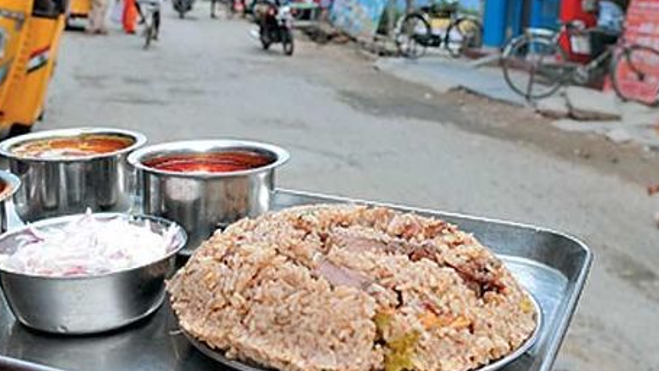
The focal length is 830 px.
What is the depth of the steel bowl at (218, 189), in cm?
164.9
